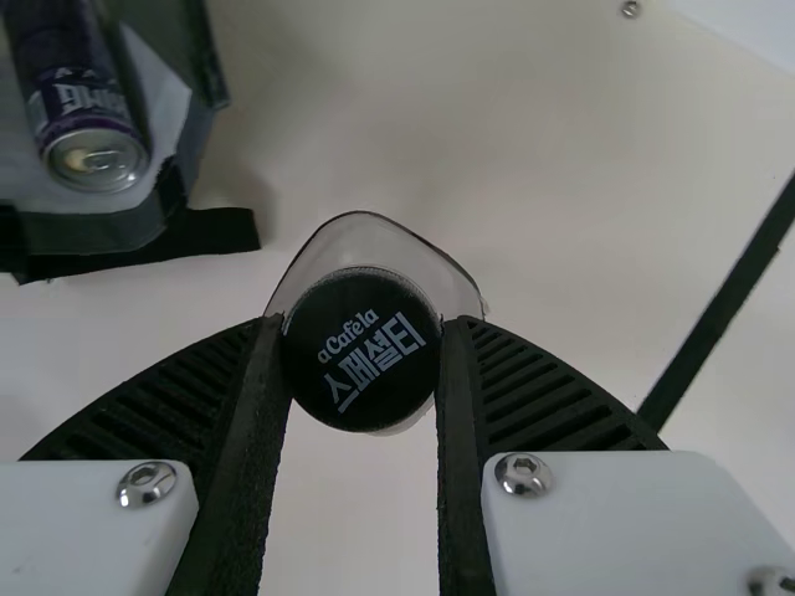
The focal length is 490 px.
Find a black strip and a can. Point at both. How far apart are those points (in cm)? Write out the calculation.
Black strip: at (735, 291), depth: about 33.0 cm
Can: at (90, 142), depth: about 28.4 cm
Difference in the image plane: about 42.1 cm
Depth difference = 33.0 - 28.4 = 4.6 cm
Straight-line distance = sqrt(difference in the image plane^2 + depth difference^2) = sqrt(42.1^2 + 4.6^2) = 42.4 cm
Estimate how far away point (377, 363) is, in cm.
11.4
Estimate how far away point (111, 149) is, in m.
0.293
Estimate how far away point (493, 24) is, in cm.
36.3
